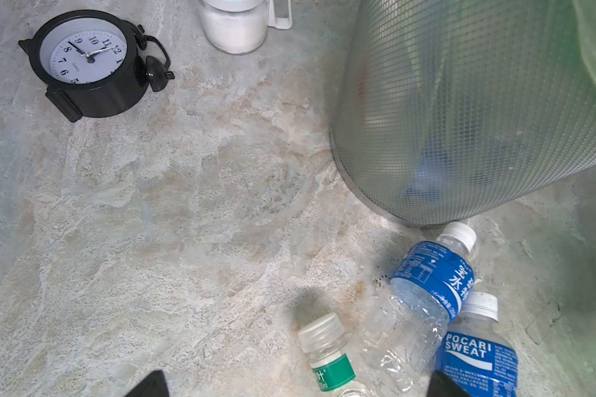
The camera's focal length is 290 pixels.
On which side of the gripper's jaws does the black alarm clock appear in the photo, left or right?
Answer:
left
In the picture, would the green label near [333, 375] be moved right or left to get to the white jar?
Answer:
left
Moving the green label toward the white jar: up or down, as seen in the picture?
Answer:
up
For the black alarm clock to reach the green label, which vertical direction in the image does it need to move?
Answer:
down
Would a 10 in advance along the gripper axis move the fingertips beyond the level of the white jar? True or false?
Answer:
false
